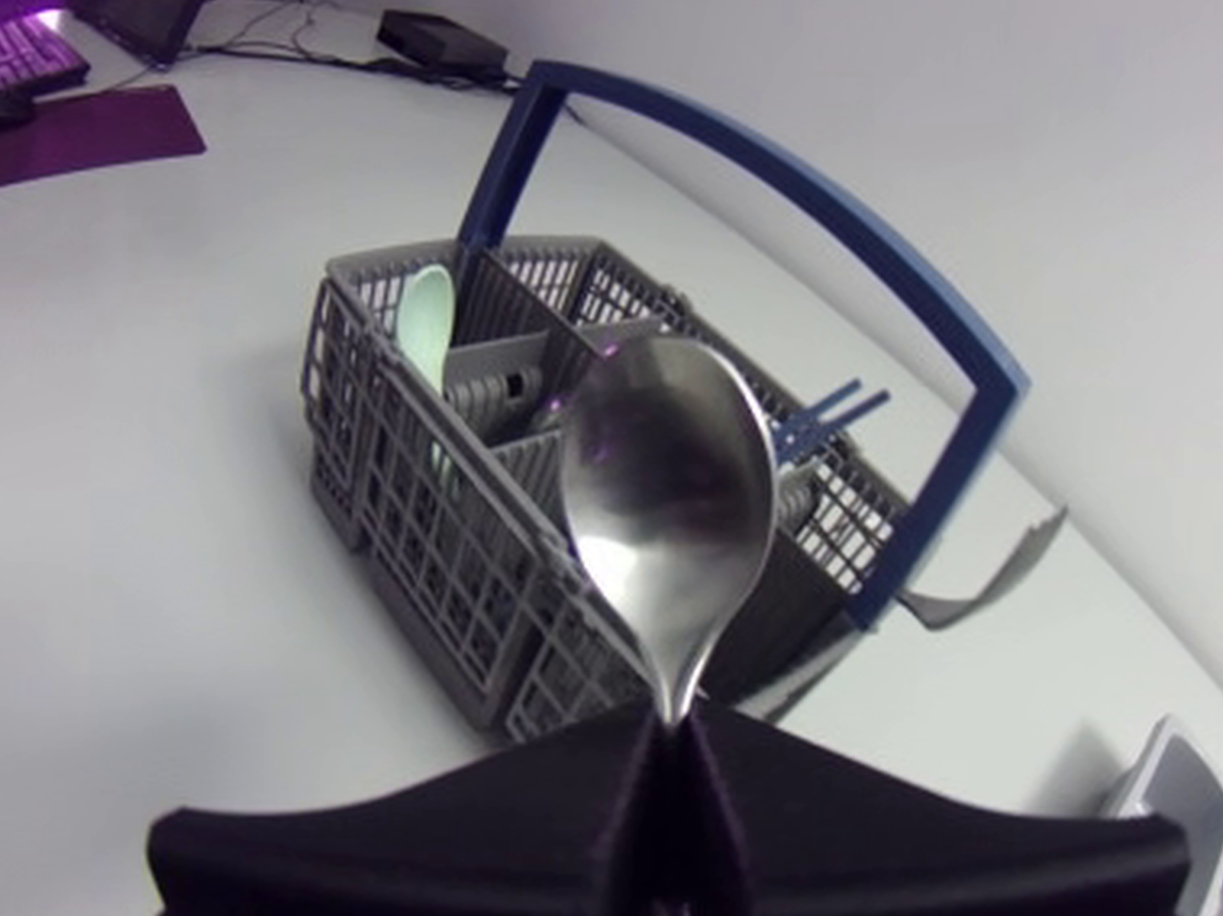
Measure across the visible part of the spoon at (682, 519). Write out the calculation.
True size ~ 2.9 cm
Edge pixels: (588, 567), (772, 474)
Size in pixels = sqrt((772 - 588)**2 + (567 - 474)**2) = 206 px
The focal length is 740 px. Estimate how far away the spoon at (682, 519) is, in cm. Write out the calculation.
Distance from the camera = focal length * true size / size in pixels = 740 * 2.9 / 206 = 10.4 cm
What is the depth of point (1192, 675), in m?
0.547
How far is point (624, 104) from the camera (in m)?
0.215
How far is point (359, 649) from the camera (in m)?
0.272
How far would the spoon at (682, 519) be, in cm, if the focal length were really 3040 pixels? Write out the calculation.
Distance from the camera = focal length * true size / size in pixels = 3040 * 2.9 / 206 = 42.8 cm
